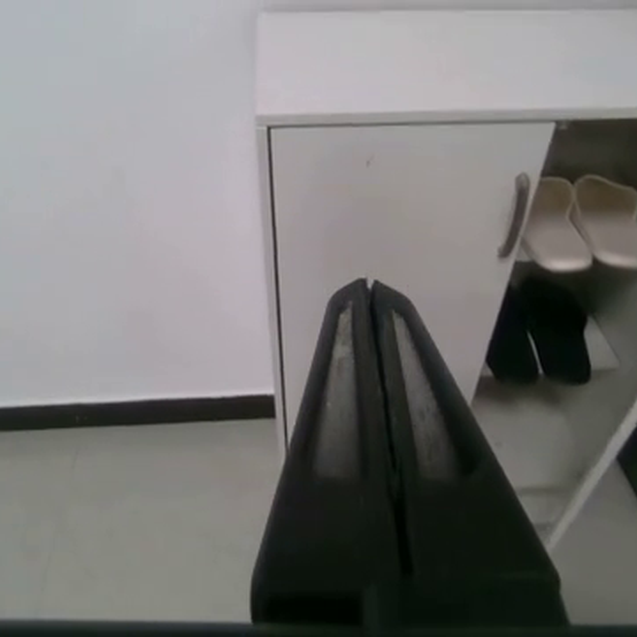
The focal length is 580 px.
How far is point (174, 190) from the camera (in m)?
0.928
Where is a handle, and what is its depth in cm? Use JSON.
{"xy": [522, 177], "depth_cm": 59.4}
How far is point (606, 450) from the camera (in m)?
1.001
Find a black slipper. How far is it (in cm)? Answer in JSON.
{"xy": [554, 312], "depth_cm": 102.2}
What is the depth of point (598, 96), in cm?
56.6
